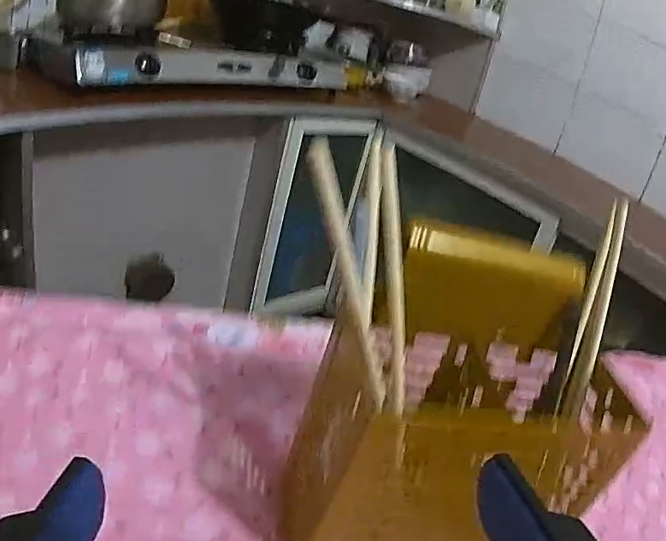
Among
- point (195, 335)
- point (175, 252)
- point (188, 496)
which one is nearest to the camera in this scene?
point (188, 496)

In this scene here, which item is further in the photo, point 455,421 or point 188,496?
point 188,496

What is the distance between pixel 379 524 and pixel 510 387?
114 mm

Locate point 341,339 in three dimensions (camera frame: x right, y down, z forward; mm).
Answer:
(4, 31, 235)

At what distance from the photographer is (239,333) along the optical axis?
0.391 meters

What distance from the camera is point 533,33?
61.60 inches

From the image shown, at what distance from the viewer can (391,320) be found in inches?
8.68

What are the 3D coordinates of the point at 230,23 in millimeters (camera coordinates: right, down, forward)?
(-245, -631, 1218)

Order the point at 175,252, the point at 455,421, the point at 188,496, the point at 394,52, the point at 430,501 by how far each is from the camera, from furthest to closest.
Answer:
the point at 394,52 → the point at 175,252 → the point at 188,496 → the point at 430,501 → the point at 455,421

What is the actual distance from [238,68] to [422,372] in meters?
0.976

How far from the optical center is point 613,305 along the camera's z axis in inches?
42.67

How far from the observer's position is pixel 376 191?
23.8 centimetres

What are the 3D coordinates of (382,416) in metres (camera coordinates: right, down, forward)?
(0.018, 0.050, 0.179)

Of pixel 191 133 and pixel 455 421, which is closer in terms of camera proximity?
pixel 455 421

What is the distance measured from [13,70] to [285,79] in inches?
25.23

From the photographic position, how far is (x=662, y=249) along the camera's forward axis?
1023 millimetres

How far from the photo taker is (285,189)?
127.2cm

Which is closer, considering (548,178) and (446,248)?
(446,248)

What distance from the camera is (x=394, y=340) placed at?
8.39 inches

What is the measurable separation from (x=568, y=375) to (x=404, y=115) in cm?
117.5

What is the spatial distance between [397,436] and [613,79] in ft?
5.409

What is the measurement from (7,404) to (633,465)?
19.11 inches

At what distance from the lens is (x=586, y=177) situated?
144.3cm
